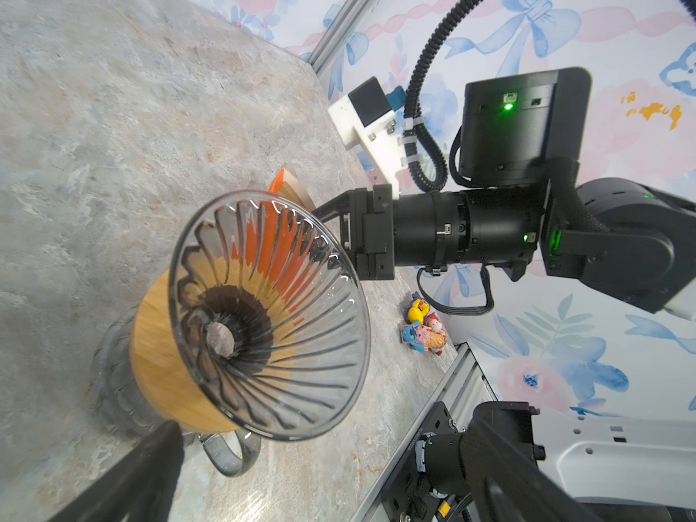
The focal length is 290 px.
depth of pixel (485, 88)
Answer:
Somewhere near 19.5 centimetres.
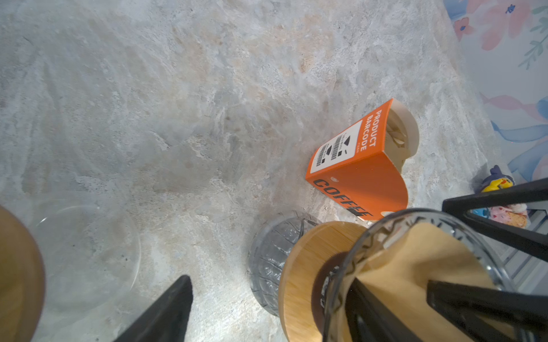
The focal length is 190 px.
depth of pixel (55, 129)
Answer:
Somewhere near 19.0 centimetres.
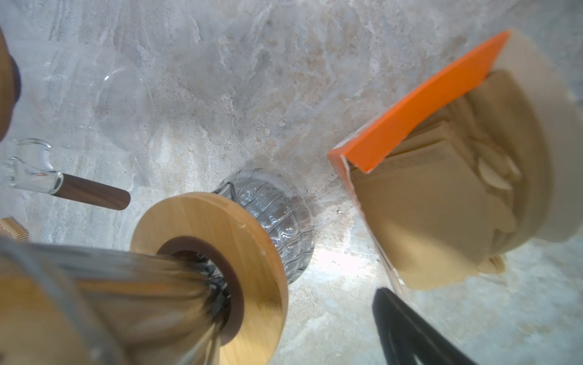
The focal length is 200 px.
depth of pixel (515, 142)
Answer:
Somewhere near 7.0 centimetres.
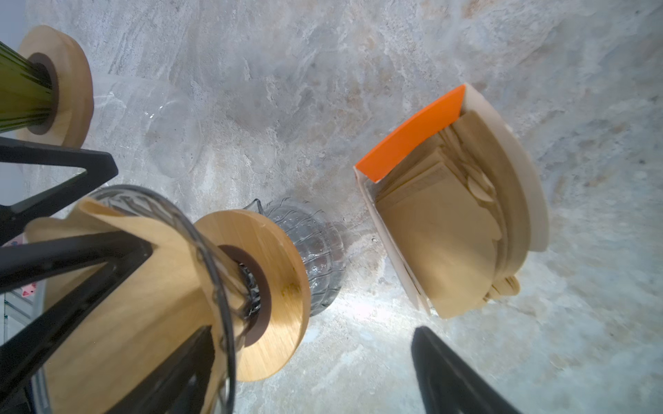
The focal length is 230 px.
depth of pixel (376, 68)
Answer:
Somewhere near 21.2 centimetres.
